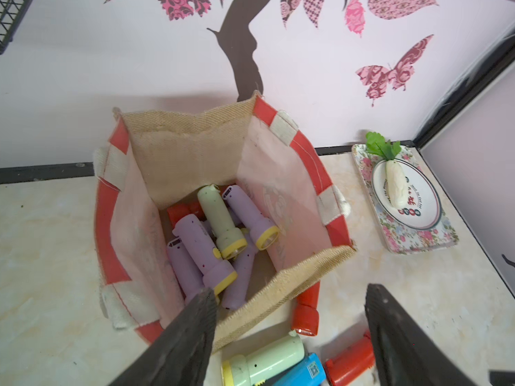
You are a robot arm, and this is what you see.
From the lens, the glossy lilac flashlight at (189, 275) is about 35.3 cm away.
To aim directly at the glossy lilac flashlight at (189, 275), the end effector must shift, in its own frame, down.
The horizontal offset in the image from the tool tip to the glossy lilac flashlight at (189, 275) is 15.3 cm left.
